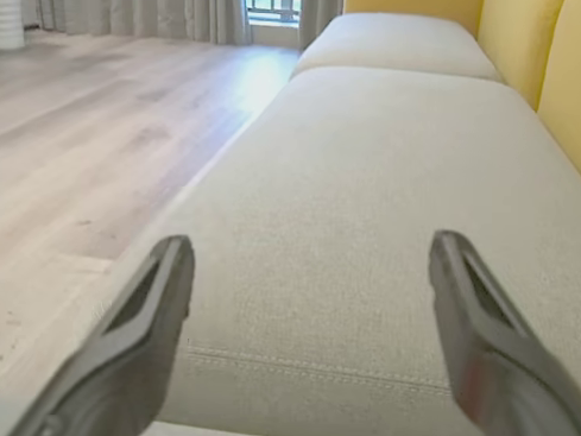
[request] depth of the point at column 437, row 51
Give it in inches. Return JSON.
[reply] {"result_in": 65.0}
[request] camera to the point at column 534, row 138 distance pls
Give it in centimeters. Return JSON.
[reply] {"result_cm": 96.9}
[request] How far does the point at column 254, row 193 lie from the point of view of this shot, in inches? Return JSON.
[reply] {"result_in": 27.4}
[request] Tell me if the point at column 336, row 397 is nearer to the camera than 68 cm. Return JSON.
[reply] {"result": true}
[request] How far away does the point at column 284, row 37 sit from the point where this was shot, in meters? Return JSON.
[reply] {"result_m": 3.531}
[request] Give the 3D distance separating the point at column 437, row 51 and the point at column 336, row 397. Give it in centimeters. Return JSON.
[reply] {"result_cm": 139.4}
